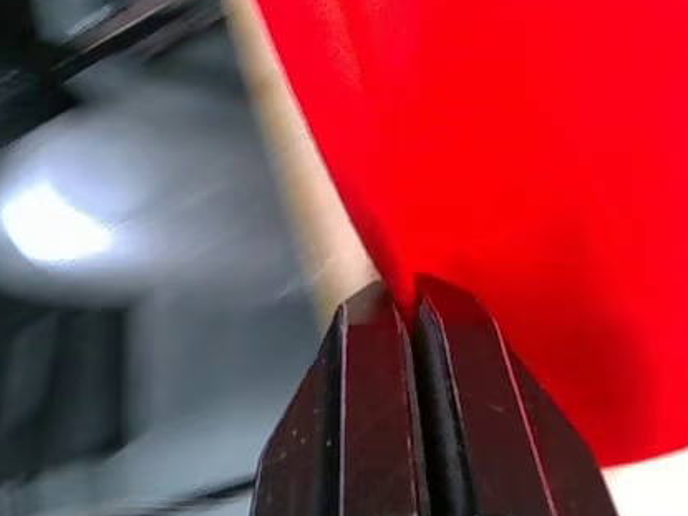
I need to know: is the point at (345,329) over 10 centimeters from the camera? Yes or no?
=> no
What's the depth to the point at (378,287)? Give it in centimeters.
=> approximately 8.5 centimeters
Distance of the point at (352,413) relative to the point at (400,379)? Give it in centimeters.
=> approximately 0.7 centimeters
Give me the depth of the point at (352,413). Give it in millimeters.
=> approximately 63 millimeters
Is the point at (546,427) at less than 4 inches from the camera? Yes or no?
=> yes
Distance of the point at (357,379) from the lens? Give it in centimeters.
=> approximately 6.6 centimeters
